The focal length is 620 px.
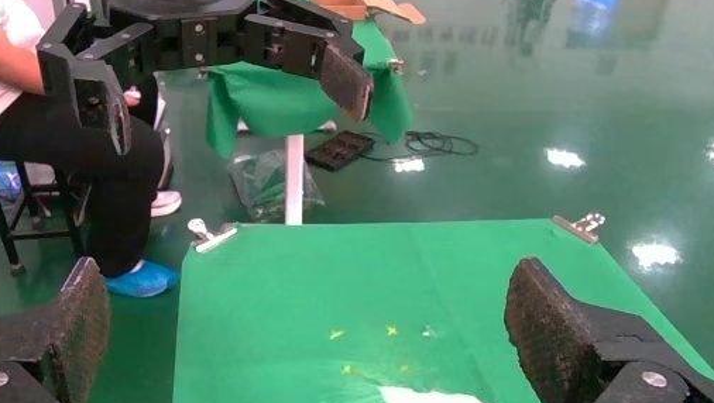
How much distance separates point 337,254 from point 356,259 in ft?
0.090

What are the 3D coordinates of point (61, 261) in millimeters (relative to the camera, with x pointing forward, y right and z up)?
(1814, -927, -186)

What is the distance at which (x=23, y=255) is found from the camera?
5.970 feet

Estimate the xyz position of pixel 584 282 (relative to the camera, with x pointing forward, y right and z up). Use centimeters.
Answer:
(88.0, 30.3, -11.1)

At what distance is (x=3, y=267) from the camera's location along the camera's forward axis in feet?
5.784

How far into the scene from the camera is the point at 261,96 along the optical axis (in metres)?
1.663

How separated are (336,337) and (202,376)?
0.168m

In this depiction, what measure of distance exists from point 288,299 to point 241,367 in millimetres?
133

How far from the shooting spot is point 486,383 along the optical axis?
696 millimetres

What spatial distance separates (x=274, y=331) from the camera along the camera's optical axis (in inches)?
28.95

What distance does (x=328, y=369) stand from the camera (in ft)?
2.265

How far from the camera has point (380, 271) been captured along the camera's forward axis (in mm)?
860

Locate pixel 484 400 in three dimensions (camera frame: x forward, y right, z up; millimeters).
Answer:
(674, 134, -214)

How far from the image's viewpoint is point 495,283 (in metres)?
0.858

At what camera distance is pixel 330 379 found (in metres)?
0.677

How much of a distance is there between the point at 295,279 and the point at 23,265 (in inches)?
52.86
